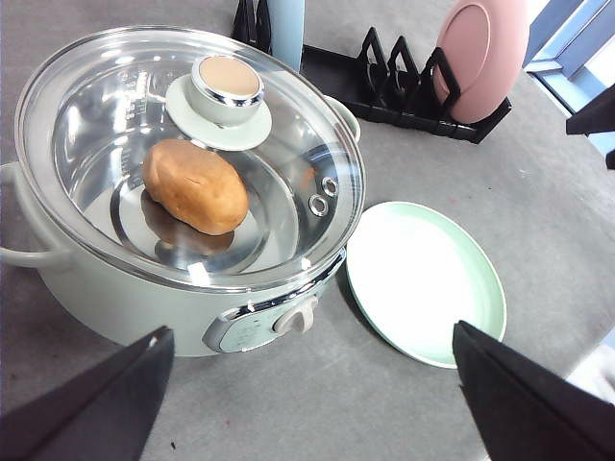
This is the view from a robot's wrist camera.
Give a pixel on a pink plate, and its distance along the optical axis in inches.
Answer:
(479,54), 23.6 inches
